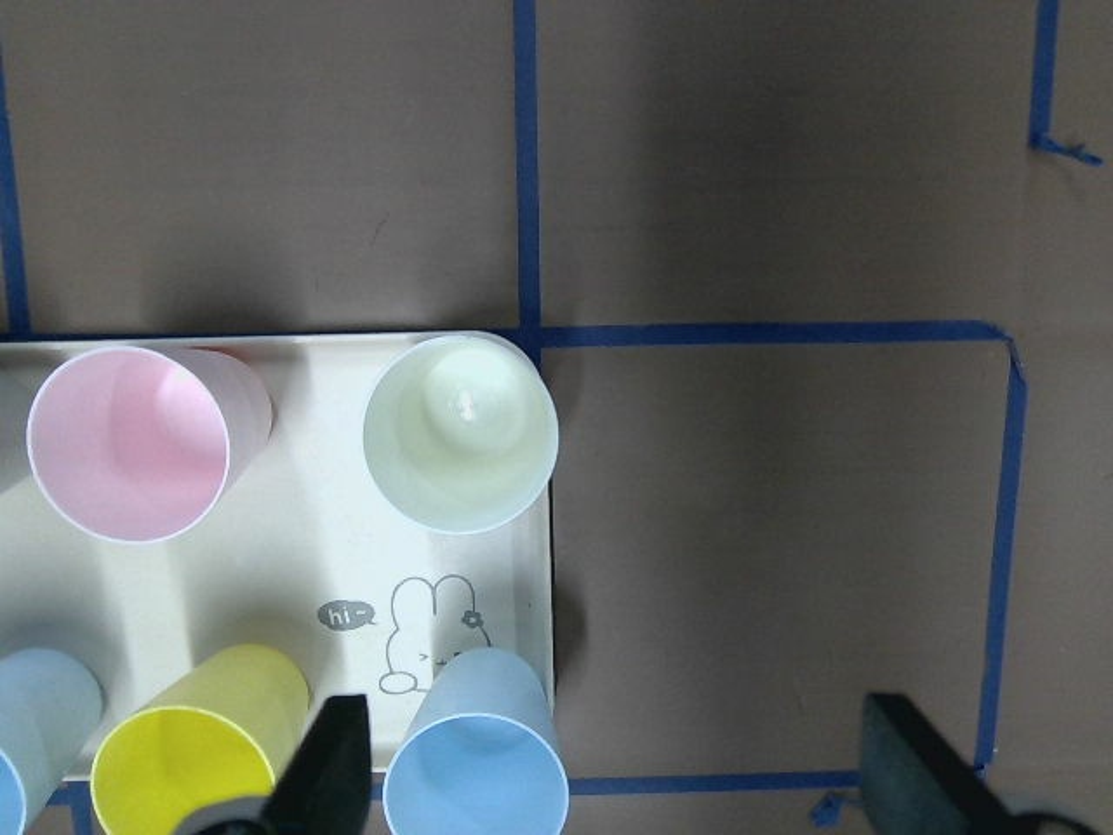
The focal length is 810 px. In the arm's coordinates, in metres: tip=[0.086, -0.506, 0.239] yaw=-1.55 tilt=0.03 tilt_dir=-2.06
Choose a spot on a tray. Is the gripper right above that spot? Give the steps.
Tray: pixel (303, 564)
Where the gripper would land: (575, 475)
Error right in the picture: about -0.135 m
Error up in the picture: about -0.039 m
Picture right, in the arm's axes = (cos(yaw), sin(yaw)) = (cos(-1.55), sin(-1.55)) = (0.021, -1.000)
Picture up, in the arm's axes = (-sin(yaw), cos(yaw)) = (1.000, 0.021)
Move = error right * picture right + error up * picture up = -0.135 * (0.021, -1.000) + (-0.039) * (1.000, 0.021) = (-0.042, 0.134) m
Goal = tip + move = (0.086, -0.506) + (-0.042, 0.134) = (0.044, -0.372) m
Distance to move = sqrt((-0.042)^2 + 0.134^2) = 0.140 m
Lined up (within 0.02 m)? 0.140 >= 0.02, so no
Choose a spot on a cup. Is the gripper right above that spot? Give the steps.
Cup: pixel (141, 434)
Where the gripper would land: (575, 475)
Error right in the picture: about -0.193 m
Error up in the picture: about 0.031 m
Picture right, in the arm's axes = (cos(yaw), sin(yaw)) = (cos(-1.55), sin(-1.55)) = (0.021, -1.000)
Picture up, in the arm's axes = (-sin(yaw), cos(yaw)) = (1.000, 0.021)
Move = error right * picture right + error up * picture up = -0.193 * (0.021, -1.000) + 0.031 * (1.000, 0.021) = (0.027, 0.194) m
Goal = tip + move = (0.086, -0.506) + (0.027, 0.194) = (0.113, -0.312) m
Distance to move = sqrt(0.027^2 + 0.194^2) = 0.196 m
Lined up (within 0.02 m)? 0.196 >= 0.02, so no
